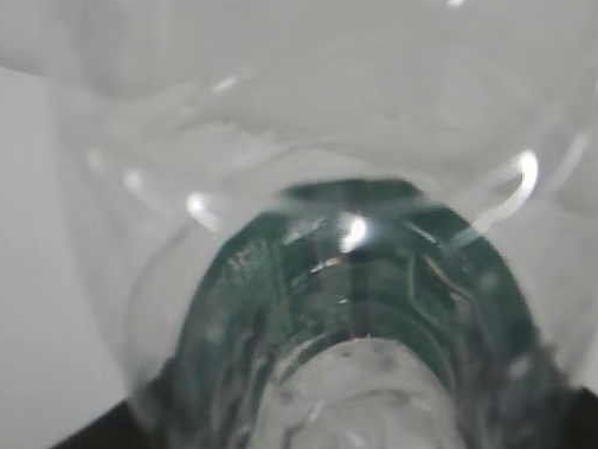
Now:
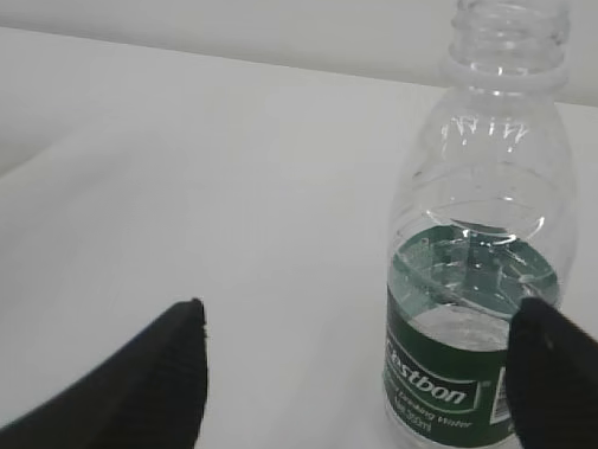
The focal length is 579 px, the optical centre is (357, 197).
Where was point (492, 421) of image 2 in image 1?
out of view
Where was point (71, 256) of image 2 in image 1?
out of view
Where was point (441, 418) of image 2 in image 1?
out of view
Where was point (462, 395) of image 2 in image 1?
out of view
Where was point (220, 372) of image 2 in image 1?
out of view
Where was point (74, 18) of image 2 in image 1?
out of view
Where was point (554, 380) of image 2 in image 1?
on the gripper
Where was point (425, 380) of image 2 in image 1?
out of view
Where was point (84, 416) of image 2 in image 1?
on the gripper
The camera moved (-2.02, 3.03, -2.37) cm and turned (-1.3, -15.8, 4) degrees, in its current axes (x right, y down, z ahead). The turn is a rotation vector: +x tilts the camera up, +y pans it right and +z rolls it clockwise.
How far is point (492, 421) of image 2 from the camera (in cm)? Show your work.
Same point in image 1: out of view, so can't triangulate
Depth ≈ 20.0 cm
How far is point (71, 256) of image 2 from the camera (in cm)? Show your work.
Same point in image 1: out of view, so can't triangulate
Depth ≈ 33.8 cm
